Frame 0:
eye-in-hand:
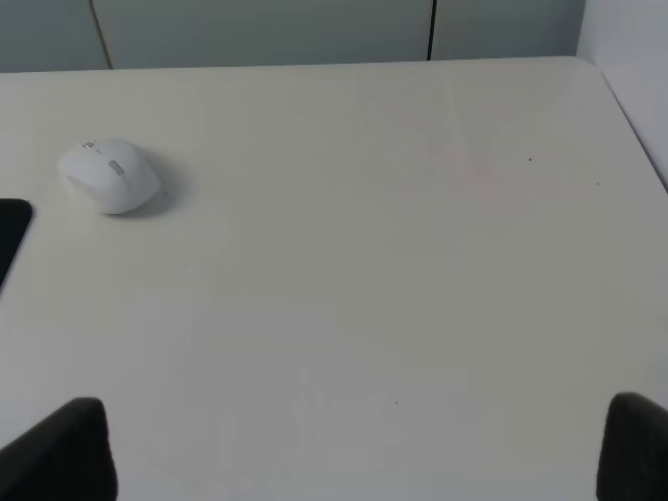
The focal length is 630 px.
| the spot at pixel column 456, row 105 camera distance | 60 centimetres |
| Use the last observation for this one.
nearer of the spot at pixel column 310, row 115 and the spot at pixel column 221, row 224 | The spot at pixel column 221, row 224 |
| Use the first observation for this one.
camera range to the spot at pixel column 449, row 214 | 50 centimetres |
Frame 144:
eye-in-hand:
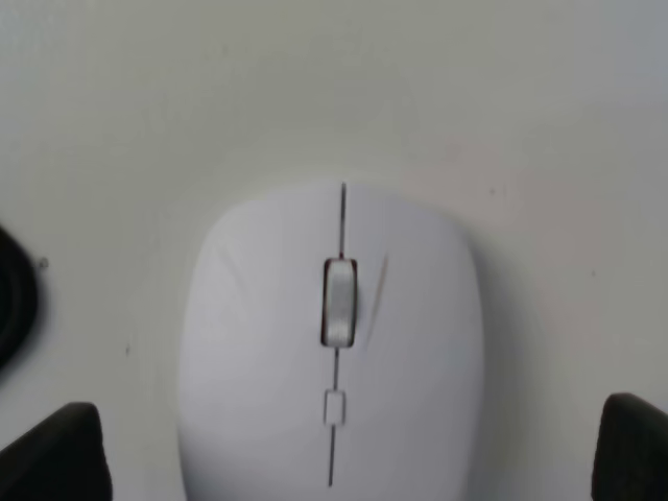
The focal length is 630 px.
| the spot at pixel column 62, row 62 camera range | 13 centimetres |
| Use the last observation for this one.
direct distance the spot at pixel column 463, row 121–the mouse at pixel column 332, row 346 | 6 centimetres |
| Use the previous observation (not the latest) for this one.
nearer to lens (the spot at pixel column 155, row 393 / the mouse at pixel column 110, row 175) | The spot at pixel column 155, row 393 |
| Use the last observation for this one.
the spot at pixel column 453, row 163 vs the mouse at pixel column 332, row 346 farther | The spot at pixel column 453, row 163 |
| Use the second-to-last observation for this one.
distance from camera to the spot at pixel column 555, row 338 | 43 centimetres |
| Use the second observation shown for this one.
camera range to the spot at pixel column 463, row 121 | 14 centimetres |
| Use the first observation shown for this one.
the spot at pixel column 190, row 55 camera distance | 73 centimetres |
